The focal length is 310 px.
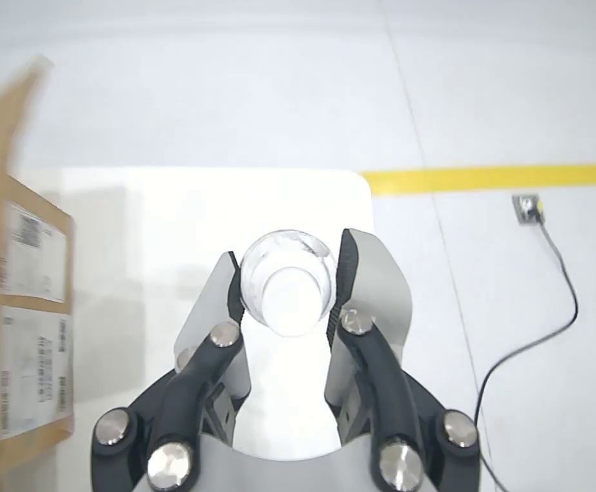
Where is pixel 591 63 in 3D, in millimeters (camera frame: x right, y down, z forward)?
(1448, -896, 1401)

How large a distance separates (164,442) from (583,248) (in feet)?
4.901

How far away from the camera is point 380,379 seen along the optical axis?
0.071 metres

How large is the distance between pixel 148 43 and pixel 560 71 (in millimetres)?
1794

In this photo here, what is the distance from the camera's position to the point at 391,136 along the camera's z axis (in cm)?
112.5

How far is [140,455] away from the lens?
0.225 feet

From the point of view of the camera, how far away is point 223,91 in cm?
109.4

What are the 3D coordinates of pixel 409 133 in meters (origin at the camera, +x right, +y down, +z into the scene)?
(0.405, -0.401, 1.137)

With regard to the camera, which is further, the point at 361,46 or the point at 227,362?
the point at 361,46

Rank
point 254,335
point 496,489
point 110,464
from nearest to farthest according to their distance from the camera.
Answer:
point 110,464 < point 254,335 < point 496,489

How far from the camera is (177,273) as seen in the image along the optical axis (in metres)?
0.342

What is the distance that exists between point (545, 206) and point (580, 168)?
0.289 m

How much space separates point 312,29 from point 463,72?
0.655m

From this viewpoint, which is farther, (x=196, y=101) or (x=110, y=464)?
(x=196, y=101)

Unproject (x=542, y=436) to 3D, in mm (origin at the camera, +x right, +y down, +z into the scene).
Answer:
(739, 581, 898)

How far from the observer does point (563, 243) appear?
109.0cm

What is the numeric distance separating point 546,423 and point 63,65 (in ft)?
6.533

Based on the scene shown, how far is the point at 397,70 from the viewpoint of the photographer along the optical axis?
47.86 inches

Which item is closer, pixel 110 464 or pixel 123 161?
pixel 110 464

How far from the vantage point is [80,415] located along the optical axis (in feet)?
0.981

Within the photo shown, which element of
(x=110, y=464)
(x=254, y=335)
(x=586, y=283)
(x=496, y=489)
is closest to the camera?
(x=110, y=464)

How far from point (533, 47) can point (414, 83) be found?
72.5cm

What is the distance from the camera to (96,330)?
0.320 metres
